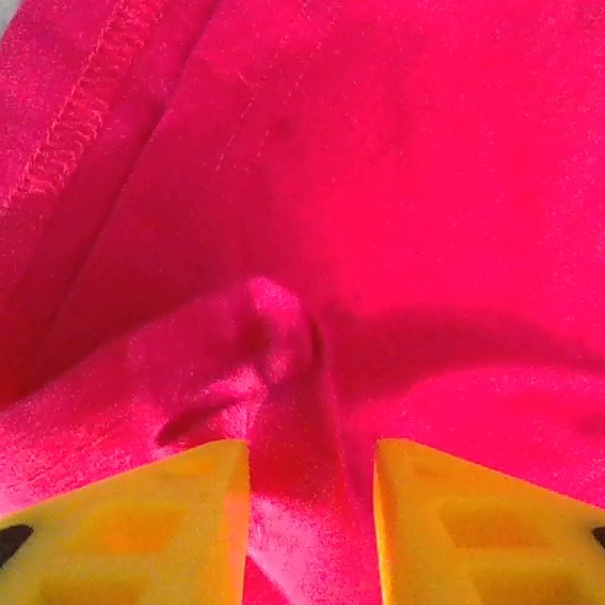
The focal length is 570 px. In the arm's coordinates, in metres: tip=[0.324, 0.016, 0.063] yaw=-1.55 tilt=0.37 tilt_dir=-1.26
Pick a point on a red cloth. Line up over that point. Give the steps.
Red cloth: at (306, 182)
Where the gripper would land: (243, 348)
Error right in the image ≈ 0.017 m
Error up in the image ≈ 0.037 m
Image right, in the arm's axes = (cos(yaw), sin(yaw)) = (cos(-1.55), sin(-1.55)) = (0.021, -1.000)
Image up, in the arm's axes = (-sin(yaw), cos(yaw)) = (1.000, 0.021)
Move = error right × image right + error up × image up = 0.017 × (0.021, -1.000) + 0.037 × (1.000, 0.021) = (0.037, -0.016) m
Target = tip + move = (0.324, 0.016) + (0.037, -0.016) = (0.361, 0.000) m
Distance to move = √(0.037² + (-0.016)²) = 0.040 m
Already lined up (within 0.02 m)? 0.040 ≥ 0.02, so no
